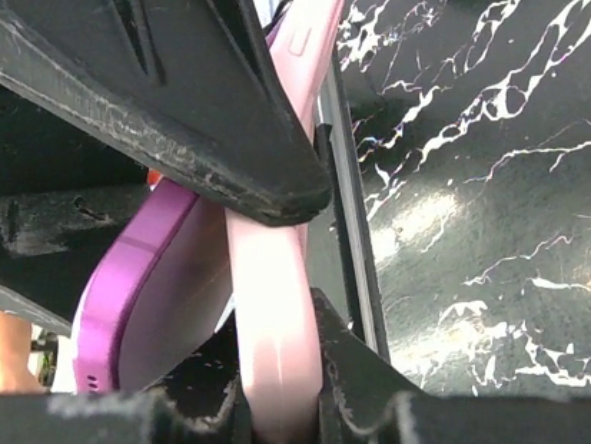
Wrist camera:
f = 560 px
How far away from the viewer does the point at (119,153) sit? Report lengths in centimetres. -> Looks like 17.7 cm.
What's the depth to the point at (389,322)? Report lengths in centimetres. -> I'd say 36.8 cm.
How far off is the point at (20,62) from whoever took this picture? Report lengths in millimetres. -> That's 93 mm.
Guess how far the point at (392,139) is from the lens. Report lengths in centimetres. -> About 39.2 cm from the camera.
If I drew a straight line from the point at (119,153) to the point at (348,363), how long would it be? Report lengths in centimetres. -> Close to 11.7 cm.
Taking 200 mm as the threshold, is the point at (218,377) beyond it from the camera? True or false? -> false
